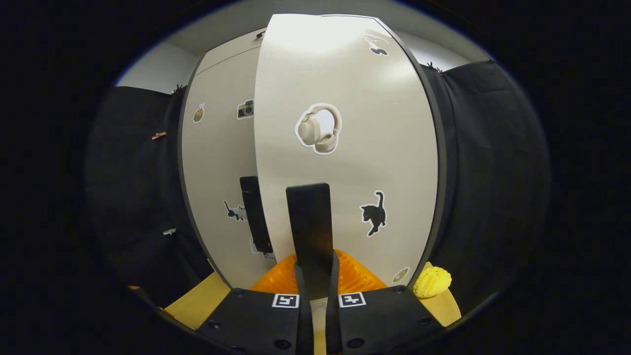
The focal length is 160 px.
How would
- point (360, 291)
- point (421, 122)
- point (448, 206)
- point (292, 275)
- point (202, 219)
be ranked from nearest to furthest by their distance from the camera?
point (360, 291), point (292, 275), point (421, 122), point (202, 219), point (448, 206)

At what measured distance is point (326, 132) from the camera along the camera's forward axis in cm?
12.0

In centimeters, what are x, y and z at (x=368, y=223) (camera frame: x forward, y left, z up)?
(14.1, -5.0, -4.5)

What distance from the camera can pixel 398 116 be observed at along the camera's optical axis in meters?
0.13

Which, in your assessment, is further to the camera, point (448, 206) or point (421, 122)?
point (448, 206)

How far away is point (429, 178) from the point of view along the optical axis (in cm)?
14.6

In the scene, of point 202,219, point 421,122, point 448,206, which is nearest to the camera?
point 421,122

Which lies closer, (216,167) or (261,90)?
(261,90)

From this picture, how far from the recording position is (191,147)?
0.498 feet

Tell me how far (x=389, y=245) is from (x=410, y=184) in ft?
0.26

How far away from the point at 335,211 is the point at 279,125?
0.300 feet

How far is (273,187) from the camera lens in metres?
0.12

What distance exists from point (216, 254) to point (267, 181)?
0.619ft

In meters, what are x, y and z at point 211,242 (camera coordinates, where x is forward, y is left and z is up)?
(0.179, 0.155, -0.102)

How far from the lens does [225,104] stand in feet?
0.46

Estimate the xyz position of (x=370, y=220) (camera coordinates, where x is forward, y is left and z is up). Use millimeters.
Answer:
(141, -52, -43)

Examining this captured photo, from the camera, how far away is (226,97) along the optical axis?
13.9 cm

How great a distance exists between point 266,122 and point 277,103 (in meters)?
0.02

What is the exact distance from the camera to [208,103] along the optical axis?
0.14 m

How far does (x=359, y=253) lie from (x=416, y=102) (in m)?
0.20

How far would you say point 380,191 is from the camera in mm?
138

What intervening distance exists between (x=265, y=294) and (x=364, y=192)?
4.66 inches

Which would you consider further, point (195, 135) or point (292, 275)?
point (195, 135)
